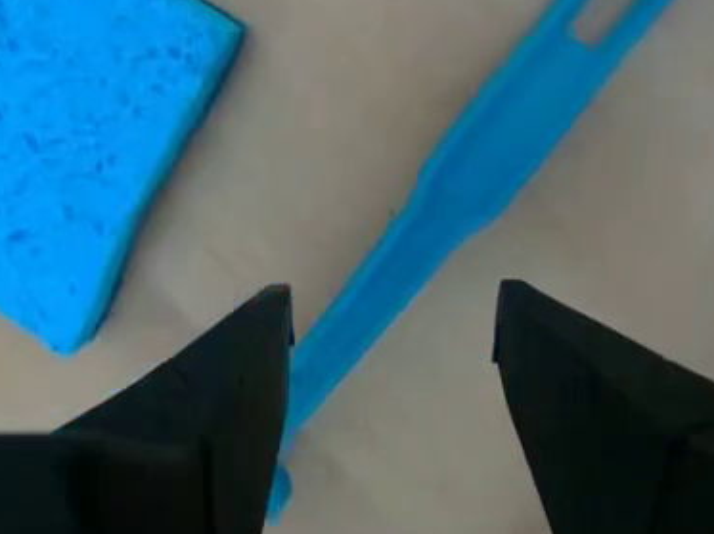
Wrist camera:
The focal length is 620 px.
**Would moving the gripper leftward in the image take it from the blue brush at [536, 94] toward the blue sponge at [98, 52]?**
Yes.

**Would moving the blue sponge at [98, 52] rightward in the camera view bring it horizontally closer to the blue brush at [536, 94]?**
Yes.

